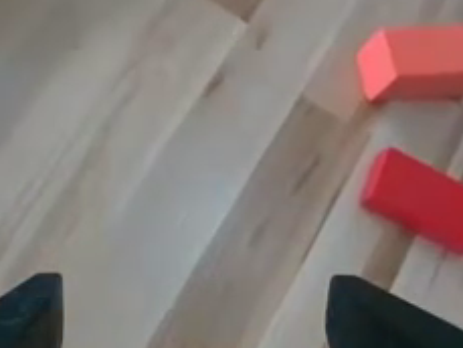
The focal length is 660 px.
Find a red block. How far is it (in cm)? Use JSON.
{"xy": [437, 207], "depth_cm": 32.3}
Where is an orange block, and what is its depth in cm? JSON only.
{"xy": [423, 63], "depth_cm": 32.9}
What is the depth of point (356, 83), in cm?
35.5
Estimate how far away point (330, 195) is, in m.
0.33
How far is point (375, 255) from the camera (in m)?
0.33
